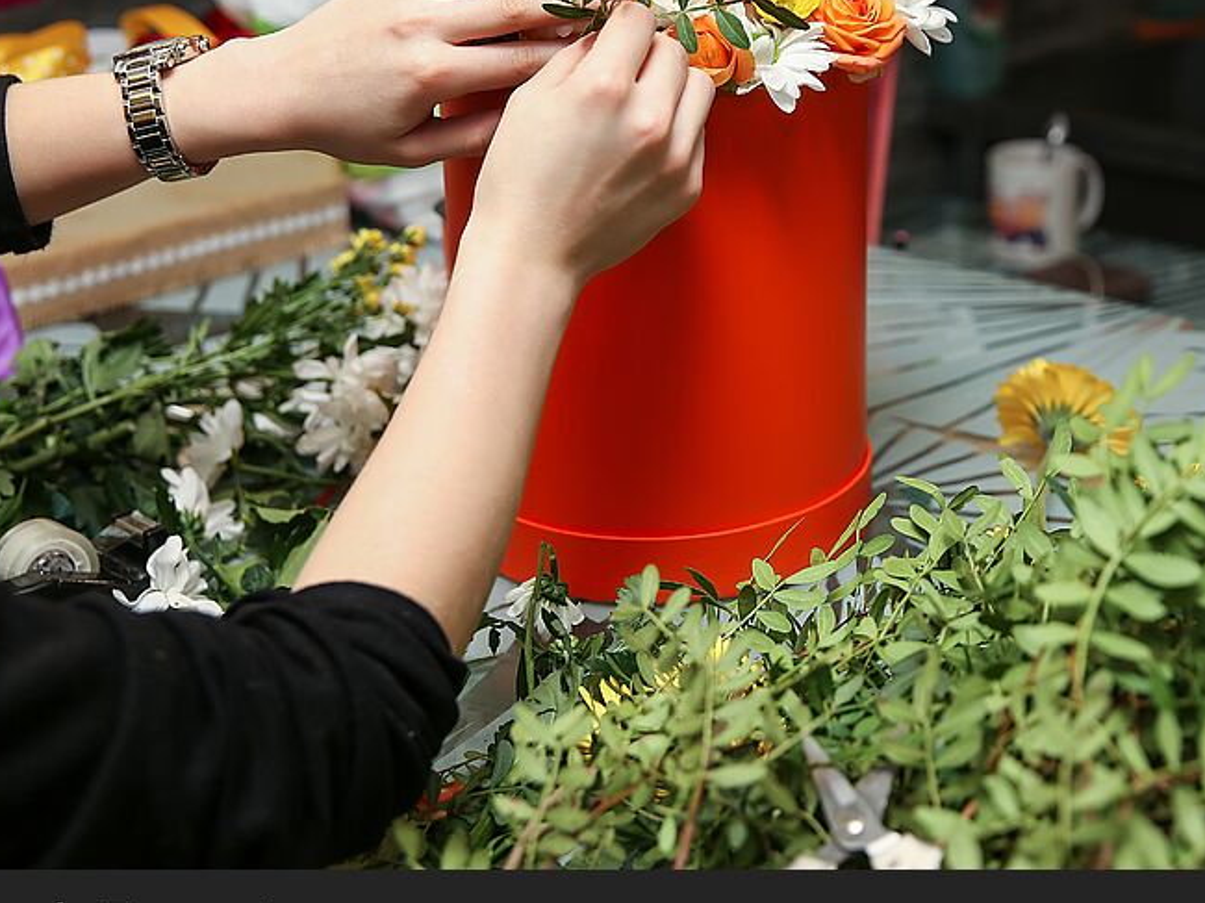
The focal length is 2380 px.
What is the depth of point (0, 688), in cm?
72.0
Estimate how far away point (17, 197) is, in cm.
102.8
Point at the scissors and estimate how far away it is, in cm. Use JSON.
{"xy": [861, 820], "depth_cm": 77.6}
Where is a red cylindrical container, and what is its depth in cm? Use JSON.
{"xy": [714, 364], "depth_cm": 100.3}
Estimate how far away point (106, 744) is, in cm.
73.1
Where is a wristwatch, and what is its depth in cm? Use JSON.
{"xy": [152, 104], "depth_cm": 101.4}
